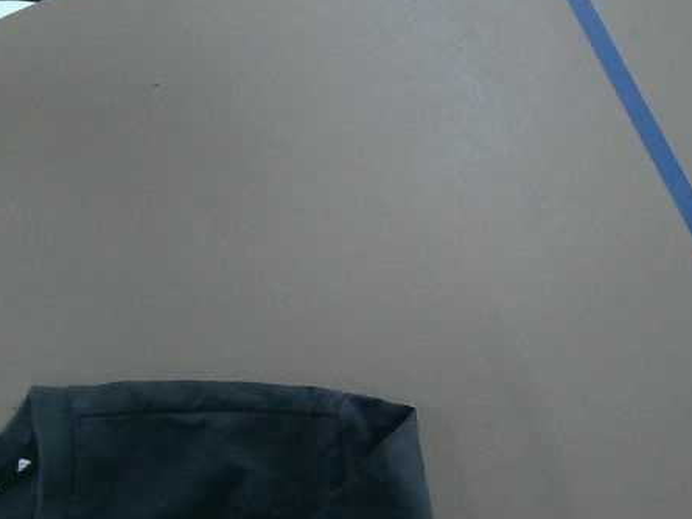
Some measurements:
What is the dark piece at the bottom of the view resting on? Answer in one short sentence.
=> It is resting on a plain brownish-grey surface.
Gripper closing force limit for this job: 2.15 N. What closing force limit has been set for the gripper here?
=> 2.15 N
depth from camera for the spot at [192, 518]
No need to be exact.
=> From where the picture was taken, the spot at [192, 518] is about 318 mm away.
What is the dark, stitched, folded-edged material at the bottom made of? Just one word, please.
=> Fabric
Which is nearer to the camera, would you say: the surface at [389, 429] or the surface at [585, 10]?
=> Between the surface at [389, 429] and the surface at [585, 10], the one more in the foreground is the surface at [389, 429].
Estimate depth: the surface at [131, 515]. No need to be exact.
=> Seen from the camera, the surface at [131, 515] lies at a depth of 324 mm.
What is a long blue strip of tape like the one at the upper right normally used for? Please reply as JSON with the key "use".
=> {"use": "marking lines or boundaries on a surface"}
